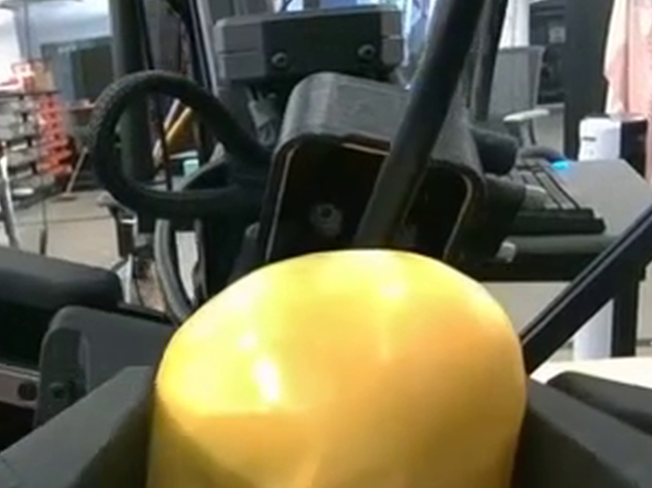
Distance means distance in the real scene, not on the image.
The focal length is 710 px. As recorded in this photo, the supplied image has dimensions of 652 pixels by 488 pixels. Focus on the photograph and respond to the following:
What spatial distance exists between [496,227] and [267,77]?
0.089 m

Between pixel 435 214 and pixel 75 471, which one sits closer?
pixel 75 471

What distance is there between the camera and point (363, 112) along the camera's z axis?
0.174 m

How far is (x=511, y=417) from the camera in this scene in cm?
9.1

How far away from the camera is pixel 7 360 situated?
0.171 meters

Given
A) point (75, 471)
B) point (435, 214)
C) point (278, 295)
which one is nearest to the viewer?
point (75, 471)

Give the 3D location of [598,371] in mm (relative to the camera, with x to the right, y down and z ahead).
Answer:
(238, 113, 642)

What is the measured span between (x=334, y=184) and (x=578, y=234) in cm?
74.8

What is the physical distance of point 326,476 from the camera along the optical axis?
0.079m

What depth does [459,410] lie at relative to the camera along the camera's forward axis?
0.085 m

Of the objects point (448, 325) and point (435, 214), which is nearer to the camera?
point (448, 325)

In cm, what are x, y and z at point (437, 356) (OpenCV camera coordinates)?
(1.3, 1.4, 8.6)

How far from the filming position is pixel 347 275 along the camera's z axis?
0.092 m

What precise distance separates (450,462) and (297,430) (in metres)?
0.019

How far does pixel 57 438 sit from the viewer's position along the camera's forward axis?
0.076 metres

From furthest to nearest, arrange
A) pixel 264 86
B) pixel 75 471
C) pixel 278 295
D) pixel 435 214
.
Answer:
pixel 264 86 > pixel 435 214 > pixel 278 295 > pixel 75 471

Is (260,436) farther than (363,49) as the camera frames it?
No

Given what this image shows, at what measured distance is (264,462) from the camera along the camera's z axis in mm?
80

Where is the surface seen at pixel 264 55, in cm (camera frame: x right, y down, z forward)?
(-2.0, -5.9, 22.5)

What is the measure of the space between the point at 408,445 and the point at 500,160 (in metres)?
0.123

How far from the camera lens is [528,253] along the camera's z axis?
2.803ft

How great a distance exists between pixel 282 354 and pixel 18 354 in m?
0.113

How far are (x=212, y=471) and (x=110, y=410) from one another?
0.015m
